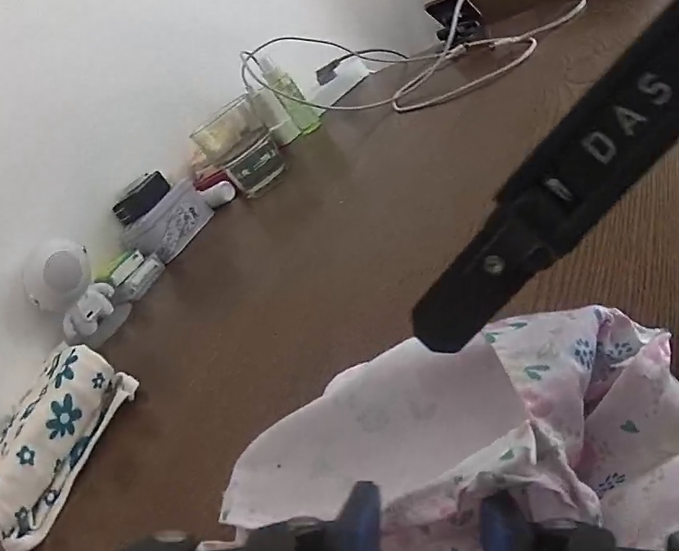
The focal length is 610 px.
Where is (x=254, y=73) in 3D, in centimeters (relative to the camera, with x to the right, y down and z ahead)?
(-12.6, -28.9, 83.5)

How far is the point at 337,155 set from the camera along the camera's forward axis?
0.655 m

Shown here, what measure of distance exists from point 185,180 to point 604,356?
67.6 cm

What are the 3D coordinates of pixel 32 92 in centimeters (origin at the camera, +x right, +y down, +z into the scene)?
(-40.8, -24.8, 70.4)

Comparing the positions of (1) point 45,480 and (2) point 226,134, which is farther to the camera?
(2) point 226,134

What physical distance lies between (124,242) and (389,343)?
54.7cm

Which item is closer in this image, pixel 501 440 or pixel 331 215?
pixel 501 440

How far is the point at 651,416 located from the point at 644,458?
1.3cm

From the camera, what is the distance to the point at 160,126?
33.23 inches

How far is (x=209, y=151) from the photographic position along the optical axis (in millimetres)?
702

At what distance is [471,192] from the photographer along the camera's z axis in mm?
396

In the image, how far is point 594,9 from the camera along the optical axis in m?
0.611

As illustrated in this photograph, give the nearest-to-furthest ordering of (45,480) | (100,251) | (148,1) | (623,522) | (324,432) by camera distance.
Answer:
(623,522) → (324,432) → (45,480) → (100,251) → (148,1)

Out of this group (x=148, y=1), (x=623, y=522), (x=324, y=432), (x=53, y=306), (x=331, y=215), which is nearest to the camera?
(x=623, y=522)

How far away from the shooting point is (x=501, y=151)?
42.2cm

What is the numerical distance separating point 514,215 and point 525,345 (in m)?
0.061

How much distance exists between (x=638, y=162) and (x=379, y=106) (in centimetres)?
64.8

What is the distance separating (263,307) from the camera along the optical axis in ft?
1.471

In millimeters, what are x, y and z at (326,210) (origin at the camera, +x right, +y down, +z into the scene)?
(-12, -57, 532)

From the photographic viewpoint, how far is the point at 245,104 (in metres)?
0.710

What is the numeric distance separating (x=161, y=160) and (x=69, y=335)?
29.3 cm

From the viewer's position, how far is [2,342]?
63.6 centimetres

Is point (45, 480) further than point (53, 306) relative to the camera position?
No
